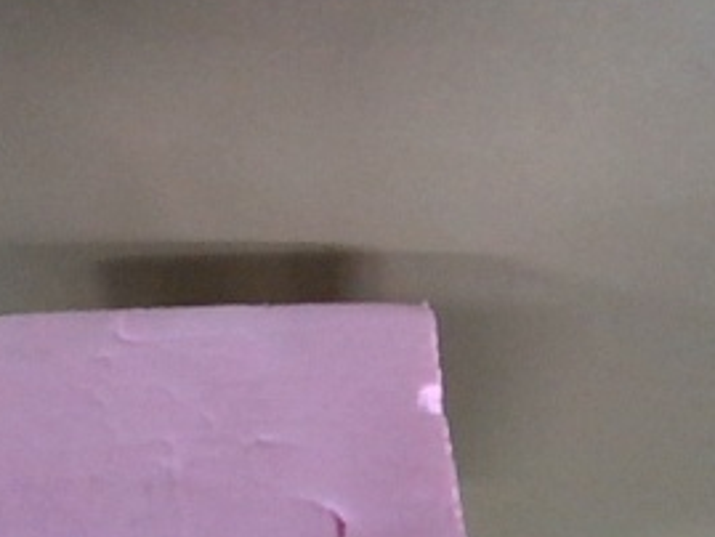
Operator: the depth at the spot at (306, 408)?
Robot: Roughly 12.5 centimetres.
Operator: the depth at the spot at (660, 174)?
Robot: Roughly 14.4 centimetres.
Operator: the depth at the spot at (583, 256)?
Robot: Roughly 15.3 centimetres.
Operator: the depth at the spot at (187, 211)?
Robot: Roughly 14.9 centimetres.
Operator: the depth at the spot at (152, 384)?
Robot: Roughly 12.7 centimetres.
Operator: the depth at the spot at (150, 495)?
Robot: Roughly 11.3 centimetres.
